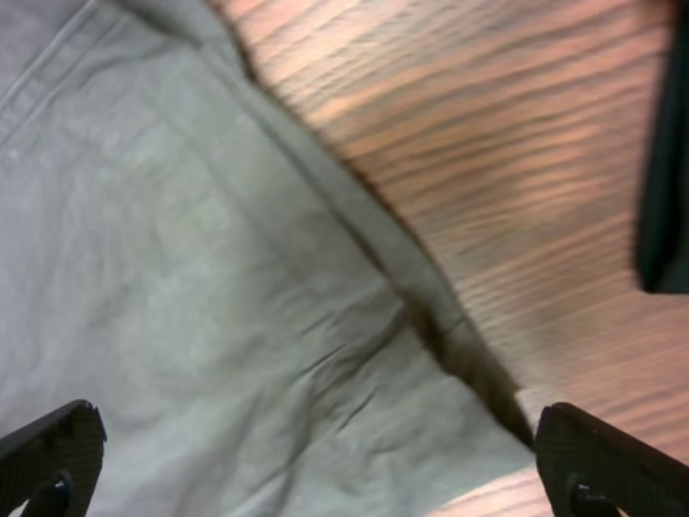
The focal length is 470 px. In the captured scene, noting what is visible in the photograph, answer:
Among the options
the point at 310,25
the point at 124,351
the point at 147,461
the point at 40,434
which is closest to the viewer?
the point at 40,434

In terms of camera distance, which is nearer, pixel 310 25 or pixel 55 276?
pixel 310 25

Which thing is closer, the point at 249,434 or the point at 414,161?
the point at 414,161

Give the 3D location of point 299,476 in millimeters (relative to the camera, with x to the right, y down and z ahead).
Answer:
(-23, 111, 237)

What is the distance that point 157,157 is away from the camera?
19.2cm

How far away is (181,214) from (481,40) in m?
0.14

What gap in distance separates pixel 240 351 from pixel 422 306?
3.48 inches

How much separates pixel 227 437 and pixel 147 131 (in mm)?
155

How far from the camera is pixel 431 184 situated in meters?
0.18

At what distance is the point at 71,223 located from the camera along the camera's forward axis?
20.6 cm

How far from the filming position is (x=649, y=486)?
67 millimetres

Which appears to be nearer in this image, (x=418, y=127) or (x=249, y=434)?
(x=418, y=127)

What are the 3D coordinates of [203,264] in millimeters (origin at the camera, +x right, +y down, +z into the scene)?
(-64, 3, 207)

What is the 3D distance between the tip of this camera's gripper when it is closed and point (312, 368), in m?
0.13

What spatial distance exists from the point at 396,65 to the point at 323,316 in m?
0.11

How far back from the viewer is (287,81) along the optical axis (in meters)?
0.18

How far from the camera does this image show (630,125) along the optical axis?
0.17 metres

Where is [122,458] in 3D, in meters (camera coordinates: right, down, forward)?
(-0.123, 0.111, 0.250)

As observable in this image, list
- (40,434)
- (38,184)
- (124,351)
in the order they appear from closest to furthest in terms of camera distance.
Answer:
1. (40,434)
2. (38,184)
3. (124,351)

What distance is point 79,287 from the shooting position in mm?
218

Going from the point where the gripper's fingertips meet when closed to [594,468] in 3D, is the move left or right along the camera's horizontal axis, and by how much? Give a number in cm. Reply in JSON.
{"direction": "right", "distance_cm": 4.7}

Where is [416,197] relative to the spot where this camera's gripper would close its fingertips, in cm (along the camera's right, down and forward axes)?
(3.4, -5.9, 9.2)

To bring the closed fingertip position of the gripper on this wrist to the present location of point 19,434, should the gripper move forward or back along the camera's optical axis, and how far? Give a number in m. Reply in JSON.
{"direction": "back", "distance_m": 0.022}

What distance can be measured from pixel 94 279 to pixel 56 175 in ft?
0.17

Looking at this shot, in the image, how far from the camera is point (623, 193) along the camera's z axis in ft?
0.59

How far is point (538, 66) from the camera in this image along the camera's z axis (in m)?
0.17
